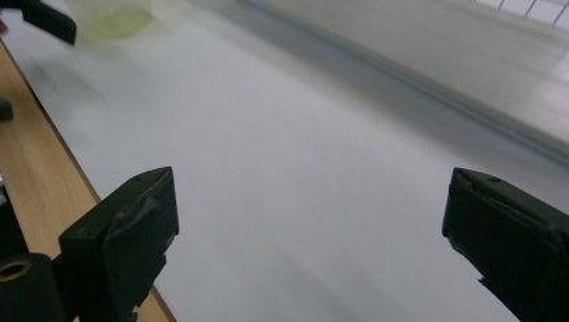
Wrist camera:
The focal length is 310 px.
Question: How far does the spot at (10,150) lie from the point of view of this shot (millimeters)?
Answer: Somewhere near 264 millimeters.

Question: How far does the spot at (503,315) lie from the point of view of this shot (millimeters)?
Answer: Somewhere near 157 millimeters.

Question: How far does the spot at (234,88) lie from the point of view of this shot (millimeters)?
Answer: Somewhere near 278 millimeters.

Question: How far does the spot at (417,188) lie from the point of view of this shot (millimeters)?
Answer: Somewhere near 205 millimeters.

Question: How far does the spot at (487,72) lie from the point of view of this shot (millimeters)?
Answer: Somewhere near 252 millimeters.

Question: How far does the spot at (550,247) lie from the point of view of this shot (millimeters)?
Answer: Somewhere near 60 millimeters.

